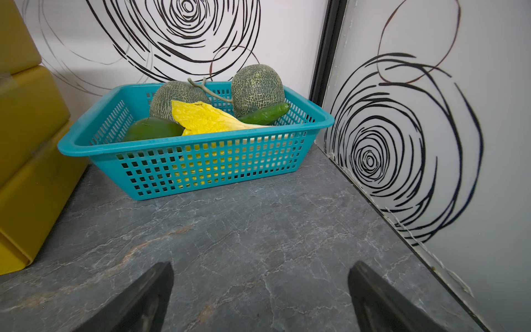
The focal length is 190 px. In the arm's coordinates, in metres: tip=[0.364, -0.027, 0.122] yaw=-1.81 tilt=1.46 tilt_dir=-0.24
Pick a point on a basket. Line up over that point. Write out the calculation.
Basket: at (159, 167)
Going straight down, the gripper lands: below the image
Offset right in the image: about -0.133 m
Offset up in the image: about 0.147 m
Image right, in the arm's axes = (cos(yaw), sin(yaw)) = (cos(-1.81), sin(-1.81)) = (-0.237, -0.972)
Image up, in the arm's axes = (-sin(yaw), cos(yaw)) = (0.972, -0.237)
Move = offset right * image right + offset up * image up = -0.133 * (-0.237, -0.972) + 0.147 * (0.972, -0.237) = (0.174, 0.094) m
New position = tip + move = (0.364, -0.027) + (0.174, 0.094) = (0.538, 0.067) m
Length of the move = sqrt(0.174^2 + 0.094^2) = 0.198 m
Lined up before the move (within 0.02 m)? 0.198 >= 0.02, so no
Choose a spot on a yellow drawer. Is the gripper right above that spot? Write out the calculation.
Yellow drawer: at (59, 171)
Going straight down, the gripper lands: below the image
Offset right in the image: about -0.278 m
Offset up in the image: about 0.155 m
Image right, in the arm's axes = (cos(yaw), sin(yaw)) = (cos(-1.81), sin(-1.81)) = (-0.237, -0.972)
Image up, in the arm's axes = (-sin(yaw), cos(yaw)) = (0.972, -0.237)
Move = offset right * image right + offset up * image up = -0.278 * (-0.237, -0.972) + 0.155 * (0.972, -0.237) = (0.217, 0.233) m
New position = tip + move = (0.364, -0.027) + (0.217, 0.233) = (0.581, 0.206) m
Length of the move = sqrt(0.217^2 + 0.233^2) = 0.318 m
Lined up (within 0.02 m)? 0.318 >= 0.02, so no
